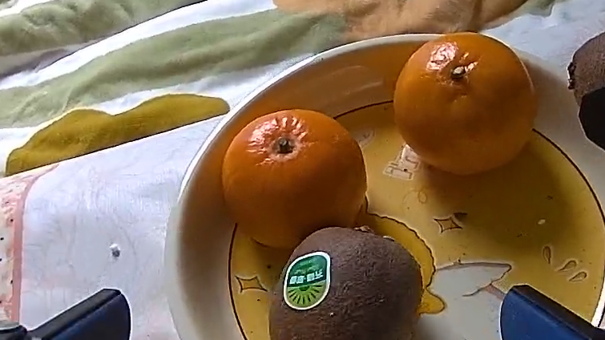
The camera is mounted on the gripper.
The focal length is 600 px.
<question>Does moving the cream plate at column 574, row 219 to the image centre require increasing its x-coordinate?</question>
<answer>No.</answer>
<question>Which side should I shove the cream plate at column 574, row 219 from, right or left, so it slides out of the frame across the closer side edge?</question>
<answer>Left.</answer>
